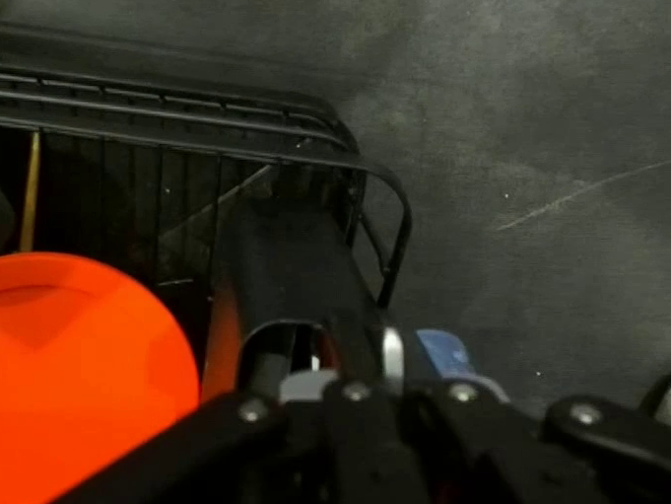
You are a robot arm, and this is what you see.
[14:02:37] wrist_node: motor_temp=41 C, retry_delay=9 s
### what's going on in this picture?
a black gripper is reaching over a dark surface next to a black wire rack with a bright round dish and a dark boxy object in it.

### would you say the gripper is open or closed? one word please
closed

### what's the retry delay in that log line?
9 s

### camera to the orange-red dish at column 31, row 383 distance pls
35.5 cm.

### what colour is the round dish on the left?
it's a bright orange-red.

